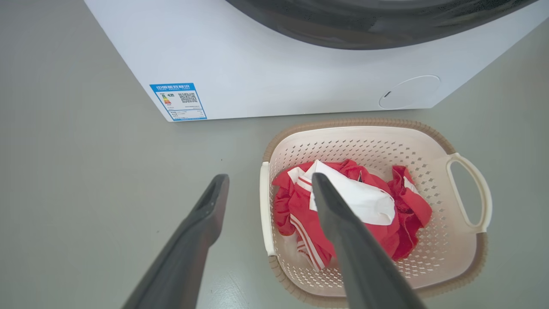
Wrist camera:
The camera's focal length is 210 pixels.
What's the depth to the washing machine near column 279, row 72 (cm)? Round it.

About 35 centimetres.

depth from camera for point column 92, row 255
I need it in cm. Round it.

About 36 centimetres.

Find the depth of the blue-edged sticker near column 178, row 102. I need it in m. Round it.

About 0.38 metres.

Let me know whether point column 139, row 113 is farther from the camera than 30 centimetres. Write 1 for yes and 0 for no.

1

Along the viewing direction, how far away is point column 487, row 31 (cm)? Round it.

About 29 centimetres.

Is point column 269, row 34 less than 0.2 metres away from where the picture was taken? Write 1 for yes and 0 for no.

0

